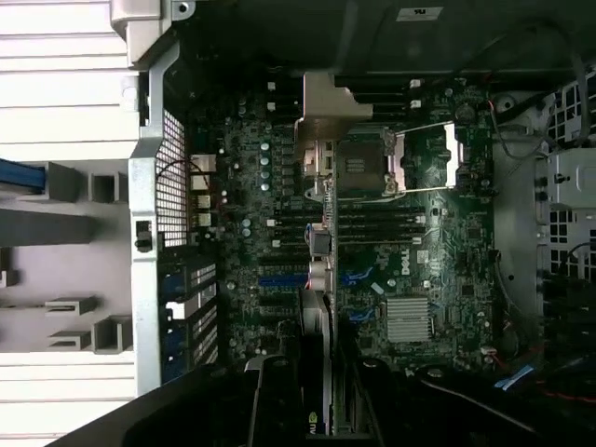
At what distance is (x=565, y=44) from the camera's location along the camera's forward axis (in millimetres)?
311

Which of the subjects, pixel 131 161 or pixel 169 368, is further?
pixel 169 368

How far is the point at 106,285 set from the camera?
15.57 inches

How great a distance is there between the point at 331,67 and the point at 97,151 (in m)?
0.27

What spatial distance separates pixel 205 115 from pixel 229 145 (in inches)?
1.56

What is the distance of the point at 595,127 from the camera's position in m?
0.32

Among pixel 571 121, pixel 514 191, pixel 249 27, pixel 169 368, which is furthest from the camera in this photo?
pixel 514 191

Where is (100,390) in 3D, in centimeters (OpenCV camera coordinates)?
(-21.6, 17.8, 39.7)

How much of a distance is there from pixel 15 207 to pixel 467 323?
499mm

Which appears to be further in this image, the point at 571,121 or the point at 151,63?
the point at 571,121

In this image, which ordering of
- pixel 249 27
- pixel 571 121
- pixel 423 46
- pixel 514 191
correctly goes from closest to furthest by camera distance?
pixel 249 27
pixel 423 46
pixel 571 121
pixel 514 191

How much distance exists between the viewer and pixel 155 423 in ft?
0.26

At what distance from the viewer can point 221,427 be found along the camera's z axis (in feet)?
0.31

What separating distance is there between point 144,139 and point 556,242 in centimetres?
39.8

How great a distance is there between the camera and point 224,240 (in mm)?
379

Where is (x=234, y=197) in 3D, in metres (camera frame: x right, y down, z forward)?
(-0.065, -0.031, 0.377)

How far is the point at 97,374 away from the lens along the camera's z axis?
39.7 cm

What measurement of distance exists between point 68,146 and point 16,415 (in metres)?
0.30

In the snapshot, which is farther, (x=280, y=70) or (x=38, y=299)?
(x=38, y=299)

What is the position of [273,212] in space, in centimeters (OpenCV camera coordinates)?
(-2.4, -1.5, 36.8)

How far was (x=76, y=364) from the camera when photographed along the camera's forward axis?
15.66 inches

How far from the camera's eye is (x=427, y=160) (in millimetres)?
377

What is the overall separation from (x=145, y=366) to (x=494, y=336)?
0.33 meters
